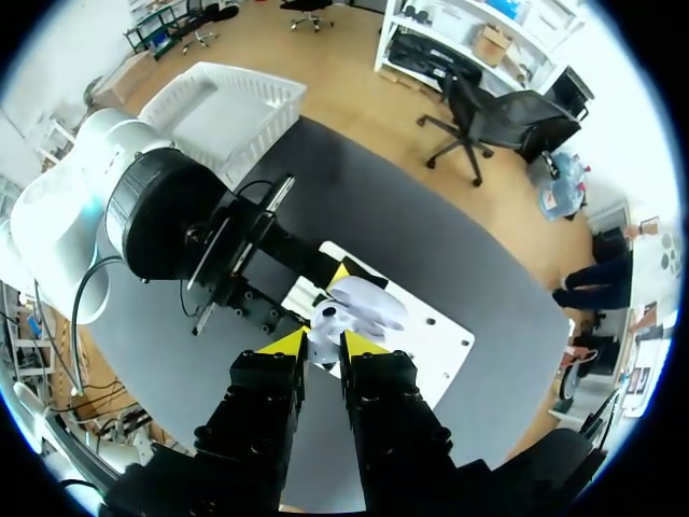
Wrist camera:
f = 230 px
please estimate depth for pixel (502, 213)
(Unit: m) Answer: Roughly 1.203 m from the viewpoint.
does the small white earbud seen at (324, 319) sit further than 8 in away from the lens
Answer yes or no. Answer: no
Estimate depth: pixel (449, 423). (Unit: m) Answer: Depth: 0.279 m.
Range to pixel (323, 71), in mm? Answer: That's 1420 mm.
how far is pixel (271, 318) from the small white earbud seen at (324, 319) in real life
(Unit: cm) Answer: It's about 3.7 cm.
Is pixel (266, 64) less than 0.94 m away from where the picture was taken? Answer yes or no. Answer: no
